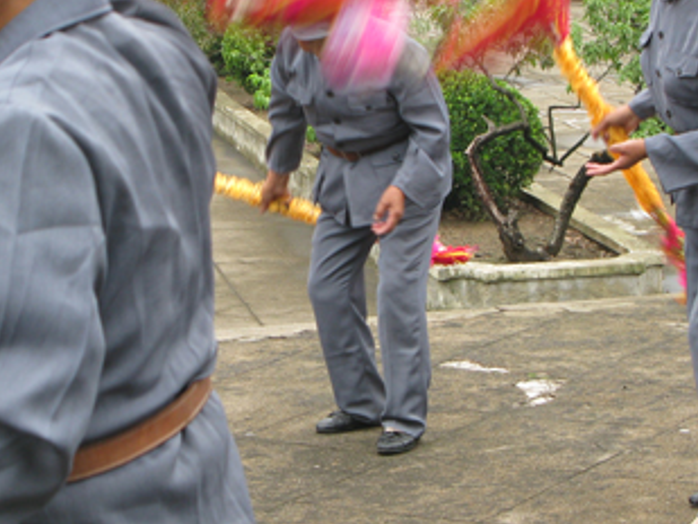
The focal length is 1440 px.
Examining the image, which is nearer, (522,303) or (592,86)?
(592,86)

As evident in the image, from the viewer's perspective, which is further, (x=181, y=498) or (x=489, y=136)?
(x=489, y=136)

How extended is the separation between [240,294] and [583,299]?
1964 millimetres

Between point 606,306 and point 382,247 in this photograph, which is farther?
point 606,306

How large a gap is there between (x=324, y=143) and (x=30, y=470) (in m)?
4.31

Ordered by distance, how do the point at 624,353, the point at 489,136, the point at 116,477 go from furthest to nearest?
the point at 489,136 → the point at 624,353 → the point at 116,477

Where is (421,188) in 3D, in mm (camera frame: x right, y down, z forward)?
(276, -281, 5517)

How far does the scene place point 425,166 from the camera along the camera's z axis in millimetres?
5508

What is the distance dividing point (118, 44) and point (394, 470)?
373 centimetres

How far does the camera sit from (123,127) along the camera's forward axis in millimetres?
1695

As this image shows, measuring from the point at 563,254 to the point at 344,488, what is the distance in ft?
12.9

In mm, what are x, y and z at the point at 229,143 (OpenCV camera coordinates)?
(-1113, -1101, 13357)

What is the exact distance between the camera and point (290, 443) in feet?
18.7

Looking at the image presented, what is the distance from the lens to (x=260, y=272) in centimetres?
890

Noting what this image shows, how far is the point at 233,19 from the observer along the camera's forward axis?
9.15ft

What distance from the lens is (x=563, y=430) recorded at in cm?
569

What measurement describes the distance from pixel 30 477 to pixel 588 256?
7.41 metres

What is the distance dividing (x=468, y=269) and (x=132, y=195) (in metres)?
6.13

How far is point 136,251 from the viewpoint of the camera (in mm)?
1708

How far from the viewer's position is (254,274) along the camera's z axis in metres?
8.84

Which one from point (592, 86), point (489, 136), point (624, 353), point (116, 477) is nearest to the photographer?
point (116, 477)

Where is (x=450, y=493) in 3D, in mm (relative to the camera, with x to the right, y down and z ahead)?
(350, 797, 5061)

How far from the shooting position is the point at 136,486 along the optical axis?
177cm
